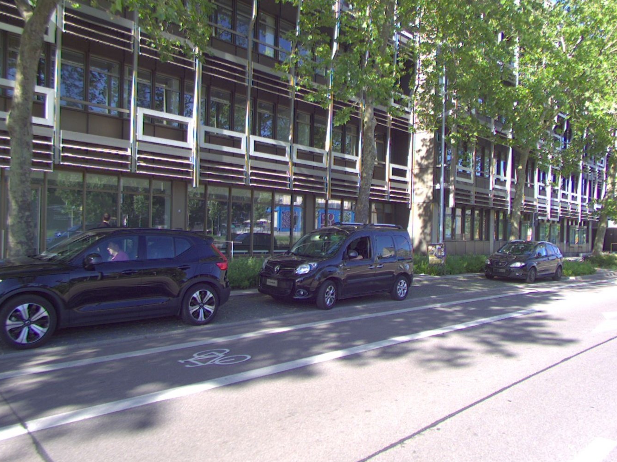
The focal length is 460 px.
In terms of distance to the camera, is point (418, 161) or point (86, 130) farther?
point (418, 161)

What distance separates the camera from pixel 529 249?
18405mm

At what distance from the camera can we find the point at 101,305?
6641 millimetres

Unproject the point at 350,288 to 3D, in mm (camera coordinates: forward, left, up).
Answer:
(10306, -926, -1223)

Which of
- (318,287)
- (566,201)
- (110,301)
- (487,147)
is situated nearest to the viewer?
(110,301)

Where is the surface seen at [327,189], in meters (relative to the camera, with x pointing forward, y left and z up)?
(22.63, -0.89, 1.97)

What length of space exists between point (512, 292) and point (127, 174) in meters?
13.6

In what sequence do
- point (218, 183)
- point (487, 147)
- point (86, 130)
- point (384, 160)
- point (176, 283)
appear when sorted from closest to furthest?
point (176, 283)
point (86, 130)
point (218, 183)
point (384, 160)
point (487, 147)

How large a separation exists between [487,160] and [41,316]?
99.5 ft

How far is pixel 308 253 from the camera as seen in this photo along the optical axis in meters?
10.3

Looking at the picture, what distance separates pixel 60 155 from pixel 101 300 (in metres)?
10.4

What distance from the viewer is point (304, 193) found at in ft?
76.3

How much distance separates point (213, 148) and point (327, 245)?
30.4 feet

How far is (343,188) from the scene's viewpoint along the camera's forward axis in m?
23.4

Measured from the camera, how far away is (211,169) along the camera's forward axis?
18030 millimetres

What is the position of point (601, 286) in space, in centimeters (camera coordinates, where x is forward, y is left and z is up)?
(1669, -1012, -186)

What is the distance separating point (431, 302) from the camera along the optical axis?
1133 cm

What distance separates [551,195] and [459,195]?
565 inches

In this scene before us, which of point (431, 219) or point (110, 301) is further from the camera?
point (431, 219)

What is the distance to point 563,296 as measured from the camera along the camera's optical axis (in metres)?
13.1

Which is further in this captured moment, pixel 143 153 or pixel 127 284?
pixel 143 153

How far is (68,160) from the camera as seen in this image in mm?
14241

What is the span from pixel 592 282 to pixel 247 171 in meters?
14.1
